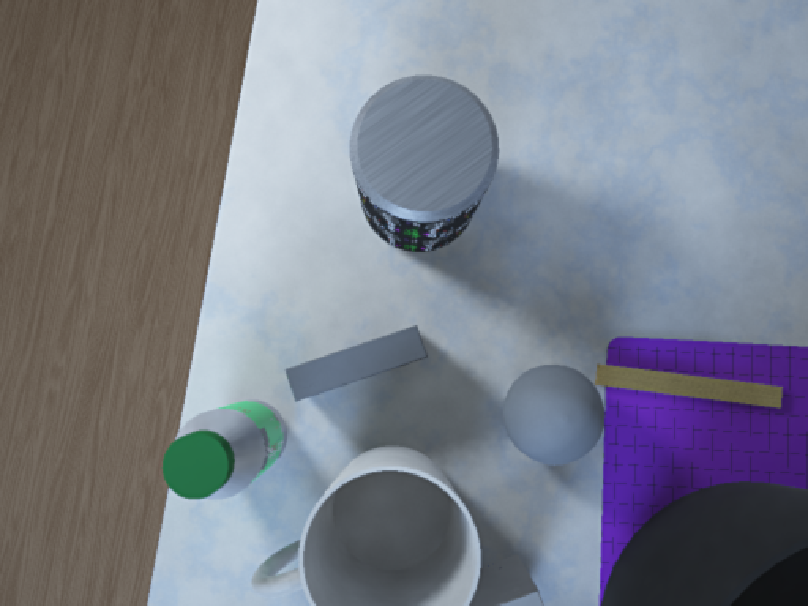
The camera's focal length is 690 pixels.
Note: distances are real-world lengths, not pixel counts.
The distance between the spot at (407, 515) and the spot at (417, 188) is 207 mm.
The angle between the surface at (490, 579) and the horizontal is 90°.
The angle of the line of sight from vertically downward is 4°.
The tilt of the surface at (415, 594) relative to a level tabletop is 88°.
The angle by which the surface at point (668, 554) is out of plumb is 2°.
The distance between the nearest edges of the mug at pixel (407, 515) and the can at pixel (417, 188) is 118 mm.
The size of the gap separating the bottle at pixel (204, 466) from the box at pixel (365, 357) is 20 mm.
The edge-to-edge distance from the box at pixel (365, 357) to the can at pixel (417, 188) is 48 mm.
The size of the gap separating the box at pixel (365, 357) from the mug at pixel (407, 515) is 42 mm.
